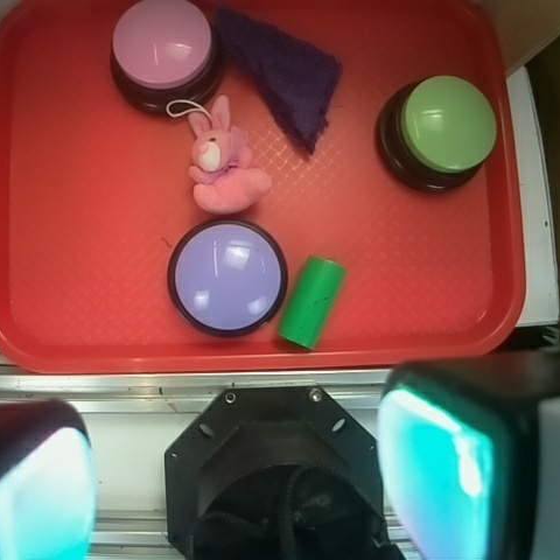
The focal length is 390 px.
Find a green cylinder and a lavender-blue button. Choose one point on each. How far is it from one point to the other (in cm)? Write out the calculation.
Green cylinder: at (310, 302), depth ~ 26.2 cm
Lavender-blue button: at (225, 275), depth ~ 25.0 cm
Gap across the image ~ 6.0 cm
Depth gap = 26.2 - 25.0 = 1.2 cm
Total distance = sqrt(gap across the image**2 + depth gap**2) = sqrt(6.0**2 + 1.2**2) = 6.1 cm
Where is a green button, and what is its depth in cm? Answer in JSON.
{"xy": [446, 121], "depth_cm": 25.8}
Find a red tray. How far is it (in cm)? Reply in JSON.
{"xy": [71, 210], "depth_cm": 28.5}
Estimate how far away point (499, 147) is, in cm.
28.6
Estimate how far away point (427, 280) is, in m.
0.289
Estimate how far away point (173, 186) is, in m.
0.288
